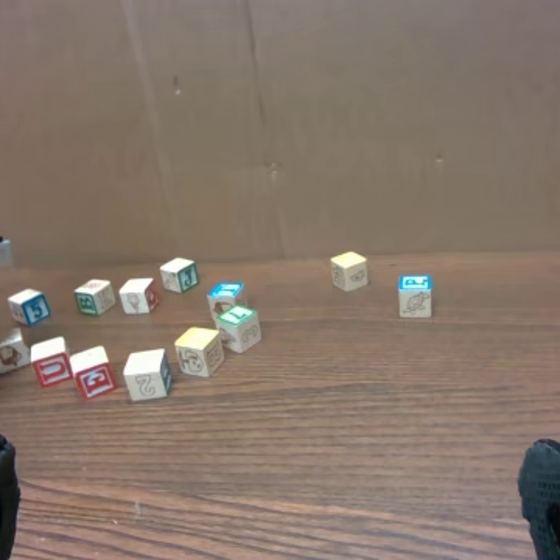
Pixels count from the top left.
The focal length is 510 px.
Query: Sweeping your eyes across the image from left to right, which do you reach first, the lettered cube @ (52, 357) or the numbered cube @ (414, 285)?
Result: the lettered cube
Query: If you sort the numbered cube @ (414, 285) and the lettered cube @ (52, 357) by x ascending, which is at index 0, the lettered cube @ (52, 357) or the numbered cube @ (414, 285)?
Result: the lettered cube
